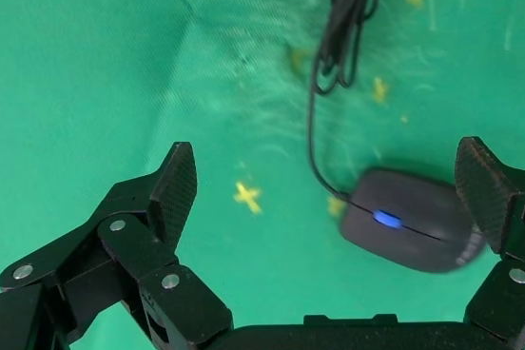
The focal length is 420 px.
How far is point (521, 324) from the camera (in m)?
0.070
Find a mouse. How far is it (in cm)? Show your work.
Position in the image: (411, 222)
Endpoints: (402, 265), (428, 178)
Size in pixels = sqrt((428 - 402)**2 + (265 - 178)**2) = 91 px
Actual size ~ 6.1 cm
Depth = focal length * actual size / size in pixels = 420 * 6.1 / 91 = 28.2 cm
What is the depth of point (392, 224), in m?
0.266
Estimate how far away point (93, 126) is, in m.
0.219
